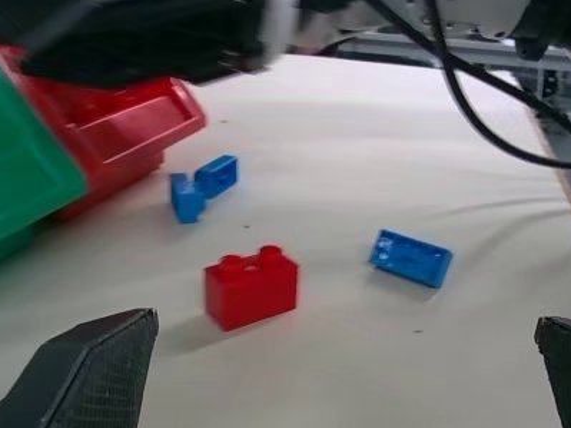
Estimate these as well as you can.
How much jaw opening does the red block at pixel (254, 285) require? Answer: 3.6 cm
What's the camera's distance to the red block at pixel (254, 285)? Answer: 20.5 cm
